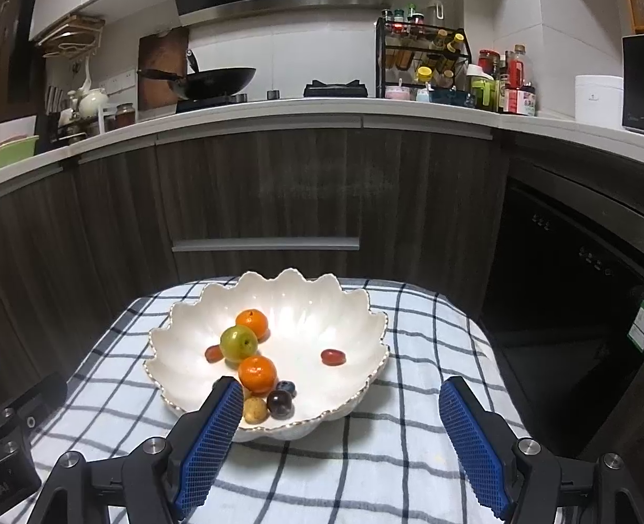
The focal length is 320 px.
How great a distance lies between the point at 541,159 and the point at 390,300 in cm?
48.0

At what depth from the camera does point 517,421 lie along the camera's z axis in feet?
0.904

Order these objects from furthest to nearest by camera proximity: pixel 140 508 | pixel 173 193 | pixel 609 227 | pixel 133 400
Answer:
1. pixel 173 193
2. pixel 609 227
3. pixel 133 400
4. pixel 140 508

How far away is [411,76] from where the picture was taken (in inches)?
43.73

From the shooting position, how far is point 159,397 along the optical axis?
33.5cm

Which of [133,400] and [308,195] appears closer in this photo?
[133,400]

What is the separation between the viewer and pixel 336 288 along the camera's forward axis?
0.448 meters

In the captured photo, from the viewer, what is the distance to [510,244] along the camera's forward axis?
75.3 centimetres

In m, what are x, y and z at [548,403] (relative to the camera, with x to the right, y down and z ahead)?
(0.488, 0.295, 0.523)

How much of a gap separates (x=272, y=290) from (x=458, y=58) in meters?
1.100

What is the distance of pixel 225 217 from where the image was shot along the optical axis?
0.905 m

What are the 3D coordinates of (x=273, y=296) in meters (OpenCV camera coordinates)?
(-0.072, 0.050, 0.472)

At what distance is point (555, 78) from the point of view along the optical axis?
26.22 inches

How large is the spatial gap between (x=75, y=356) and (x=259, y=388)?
38.72 inches

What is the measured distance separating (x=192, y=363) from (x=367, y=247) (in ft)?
2.100

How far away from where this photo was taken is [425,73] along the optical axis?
3.092ft

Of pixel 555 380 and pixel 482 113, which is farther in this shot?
pixel 482 113
